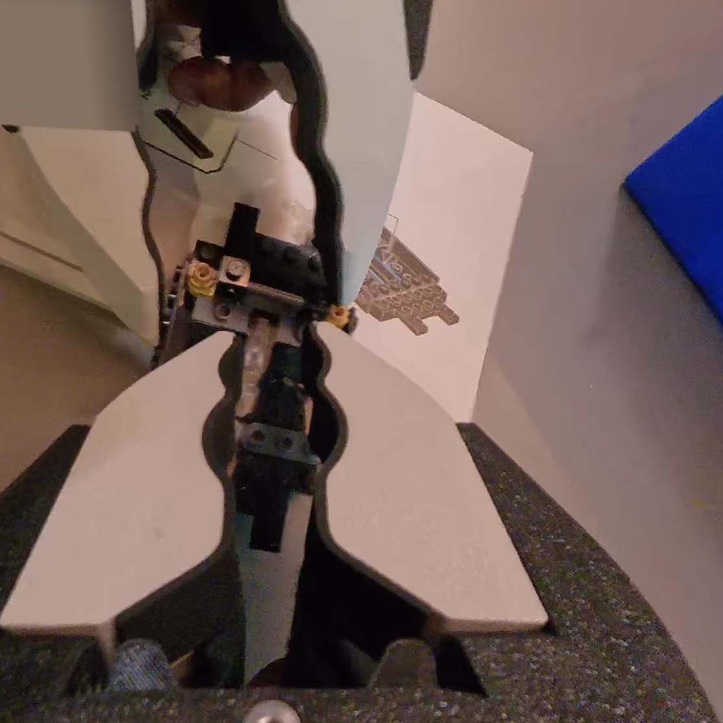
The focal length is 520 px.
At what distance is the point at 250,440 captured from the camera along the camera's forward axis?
0.445 feet

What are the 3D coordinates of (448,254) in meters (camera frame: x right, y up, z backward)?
(0.029, 0.038, -0.195)

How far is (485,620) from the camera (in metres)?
0.066

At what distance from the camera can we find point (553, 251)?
21.6cm

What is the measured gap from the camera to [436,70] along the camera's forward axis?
219mm

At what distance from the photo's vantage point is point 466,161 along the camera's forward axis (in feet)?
0.693

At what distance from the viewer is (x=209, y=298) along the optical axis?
143 mm

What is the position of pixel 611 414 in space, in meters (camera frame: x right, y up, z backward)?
(0.087, -0.019, -0.204)

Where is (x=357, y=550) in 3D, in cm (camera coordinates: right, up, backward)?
(-0.1, -2.6, -7.1)

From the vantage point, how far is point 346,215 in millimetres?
129

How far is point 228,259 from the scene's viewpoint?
143 millimetres

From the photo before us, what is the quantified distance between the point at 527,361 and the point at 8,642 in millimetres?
175

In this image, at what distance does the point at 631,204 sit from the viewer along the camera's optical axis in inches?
9.46
